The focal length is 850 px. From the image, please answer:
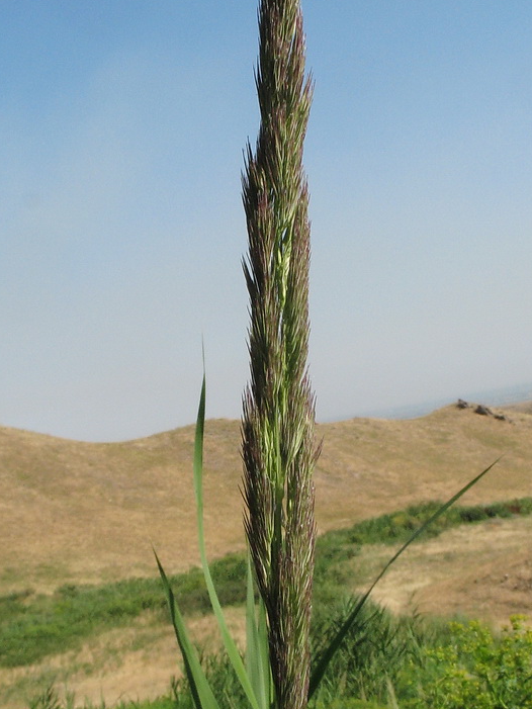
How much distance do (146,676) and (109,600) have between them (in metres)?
9.42

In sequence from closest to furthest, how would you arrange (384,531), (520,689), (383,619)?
(520,689) < (383,619) < (384,531)

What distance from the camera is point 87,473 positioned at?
41.2 metres

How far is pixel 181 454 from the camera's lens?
45.3m

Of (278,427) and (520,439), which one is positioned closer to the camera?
(278,427)

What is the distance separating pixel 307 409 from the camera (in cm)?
89

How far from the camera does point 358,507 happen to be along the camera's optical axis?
3770 cm

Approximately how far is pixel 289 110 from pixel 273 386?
0.94 ft

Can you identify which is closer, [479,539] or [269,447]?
[269,447]

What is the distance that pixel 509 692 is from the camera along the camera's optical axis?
3.65 m

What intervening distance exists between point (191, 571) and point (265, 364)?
2645cm

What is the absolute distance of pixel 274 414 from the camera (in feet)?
2.81

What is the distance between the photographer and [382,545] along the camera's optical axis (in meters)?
26.8

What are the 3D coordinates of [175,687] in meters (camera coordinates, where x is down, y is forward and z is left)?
(3.46, 8.96, 0.94)

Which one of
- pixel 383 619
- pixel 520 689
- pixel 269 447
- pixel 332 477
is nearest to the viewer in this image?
pixel 269 447

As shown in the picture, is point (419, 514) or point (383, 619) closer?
point (383, 619)

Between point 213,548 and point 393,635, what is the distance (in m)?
22.9

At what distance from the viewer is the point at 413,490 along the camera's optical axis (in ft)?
134

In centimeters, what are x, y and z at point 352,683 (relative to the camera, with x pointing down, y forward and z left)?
(292, 761, -77)

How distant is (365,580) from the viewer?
20.0 meters

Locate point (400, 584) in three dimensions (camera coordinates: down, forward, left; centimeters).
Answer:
(540, 2006, -316)

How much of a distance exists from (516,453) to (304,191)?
152ft

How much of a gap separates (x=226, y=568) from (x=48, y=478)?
17827 millimetres
